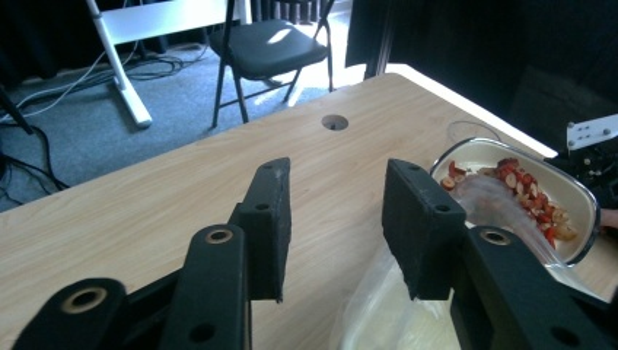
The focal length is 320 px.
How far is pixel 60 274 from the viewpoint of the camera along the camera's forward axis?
35.6 centimetres

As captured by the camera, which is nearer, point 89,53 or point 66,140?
point 66,140

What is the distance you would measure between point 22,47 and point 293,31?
142.1 centimetres

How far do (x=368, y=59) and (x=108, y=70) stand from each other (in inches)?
57.39

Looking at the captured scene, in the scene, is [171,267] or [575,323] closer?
[575,323]

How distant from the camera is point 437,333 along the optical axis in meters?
0.320

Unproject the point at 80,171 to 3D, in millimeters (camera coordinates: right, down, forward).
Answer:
(-939, -17, 1292)

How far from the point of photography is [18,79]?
5.404 ft

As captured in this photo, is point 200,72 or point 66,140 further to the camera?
point 200,72

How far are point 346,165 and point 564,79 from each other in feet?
3.653

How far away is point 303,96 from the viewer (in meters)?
1.695

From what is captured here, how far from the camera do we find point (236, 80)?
1.085 meters

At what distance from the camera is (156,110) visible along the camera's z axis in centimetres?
160.1

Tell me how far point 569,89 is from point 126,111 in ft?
6.258

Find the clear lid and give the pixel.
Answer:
(379, 309)

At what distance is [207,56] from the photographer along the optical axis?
2.017m

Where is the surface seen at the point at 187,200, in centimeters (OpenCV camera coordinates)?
(-16.9, 3.5, 43.9)

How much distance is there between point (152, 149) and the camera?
1.398 m
